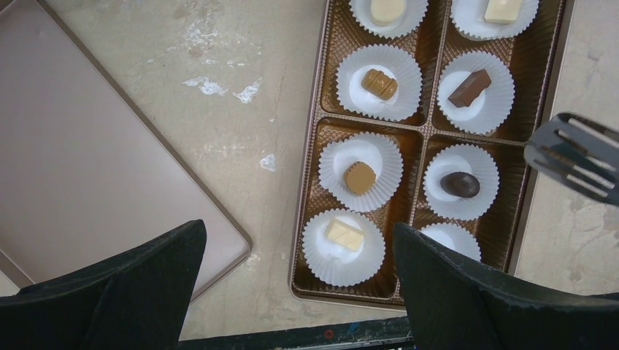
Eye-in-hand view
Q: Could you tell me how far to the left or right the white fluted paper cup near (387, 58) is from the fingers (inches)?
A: right by 3.0
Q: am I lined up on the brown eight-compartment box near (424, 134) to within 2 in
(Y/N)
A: N
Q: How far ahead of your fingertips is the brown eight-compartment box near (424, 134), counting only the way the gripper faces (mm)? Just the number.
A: 123
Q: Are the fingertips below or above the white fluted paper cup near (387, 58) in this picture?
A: below
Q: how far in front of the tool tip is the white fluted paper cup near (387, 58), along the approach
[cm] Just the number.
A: 18.9
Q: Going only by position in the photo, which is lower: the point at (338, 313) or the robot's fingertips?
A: the point at (338, 313)
